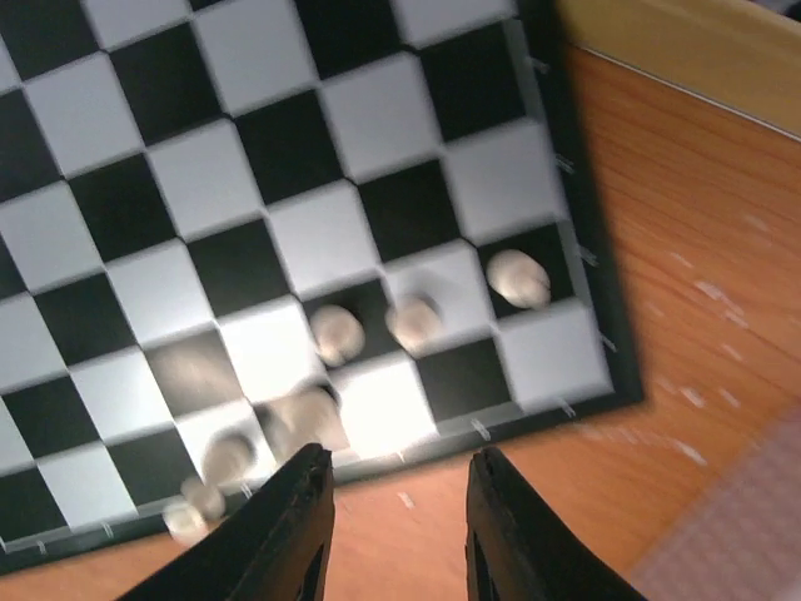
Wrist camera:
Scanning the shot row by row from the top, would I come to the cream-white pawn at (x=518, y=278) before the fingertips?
yes

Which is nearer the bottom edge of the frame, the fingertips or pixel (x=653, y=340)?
the fingertips

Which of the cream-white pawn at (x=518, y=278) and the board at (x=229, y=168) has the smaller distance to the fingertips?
the cream-white pawn

